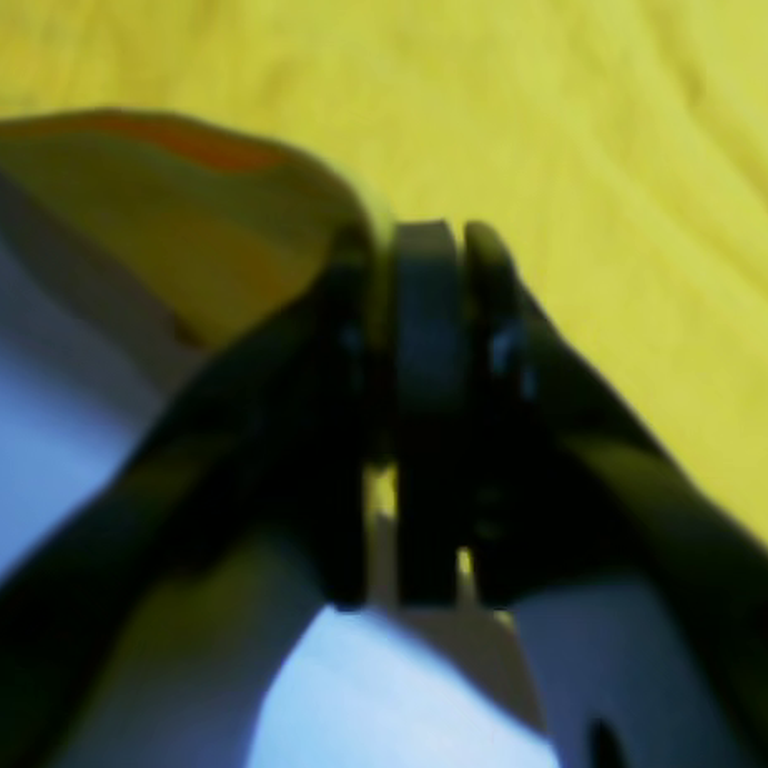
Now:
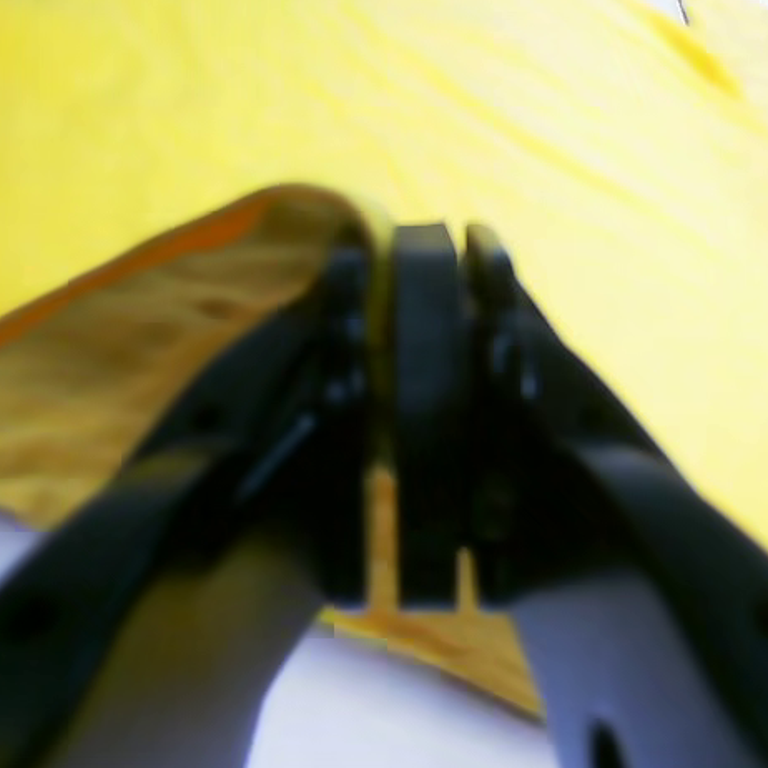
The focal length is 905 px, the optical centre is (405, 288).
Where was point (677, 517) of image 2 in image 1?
on the gripper
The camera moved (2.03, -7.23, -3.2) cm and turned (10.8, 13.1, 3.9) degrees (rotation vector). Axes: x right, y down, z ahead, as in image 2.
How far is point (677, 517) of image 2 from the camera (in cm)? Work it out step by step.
Match in image 1: it moves with the camera, so can't triangulate
Depth ~ 7.0 cm
